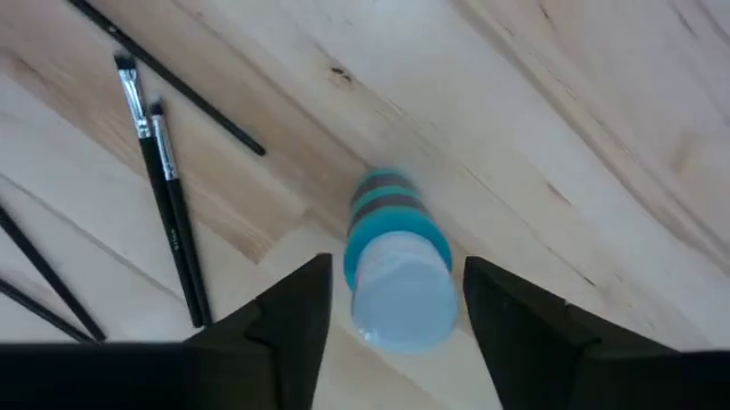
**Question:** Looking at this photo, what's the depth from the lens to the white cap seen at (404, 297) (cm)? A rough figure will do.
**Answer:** 9

